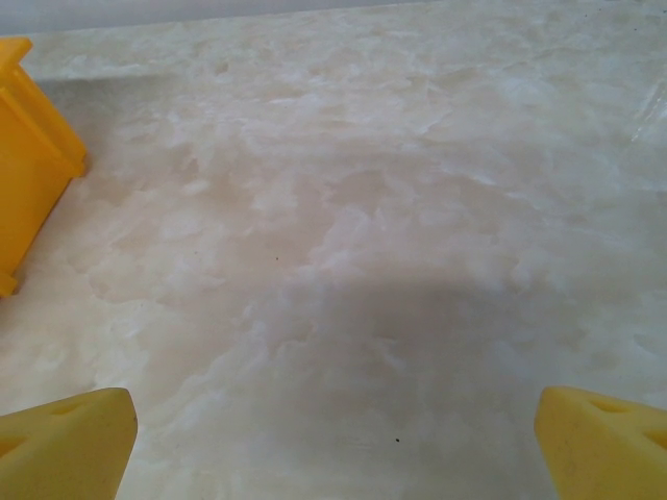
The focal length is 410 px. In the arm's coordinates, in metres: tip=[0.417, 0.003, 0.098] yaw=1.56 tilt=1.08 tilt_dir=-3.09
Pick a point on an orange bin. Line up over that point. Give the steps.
Orange bin: at (31, 156)
Spot straight below the gripper: (360, 469)
Offset right in the image ≈ -0.185 m
Offset up in the image ≈ 0.161 m
Image right, in the arm's axes = (cos(yaw), sin(yaw)) = (cos(1.56), sin(1.56)) = (0.011, 1.000)
Image up, in the arm's axes = (-sin(yaw), cos(yaw)) = (-1.000, 0.011)
Move = offset right × image right + offset up × image up = -0.185 × (0.011, 1.000) + 0.161 × (-1.000, 0.011) = (-0.163, -0.183) m
Target = tip + move = (0.417, 0.003) + (-0.163, -0.183) = (0.254, -0.180) m
Distance to move = √((-0.163)² + (-0.183)²) = 0.245 m
Lined up to begin with (within 0.02 m)? 0.245 ≥ 0.02, so no
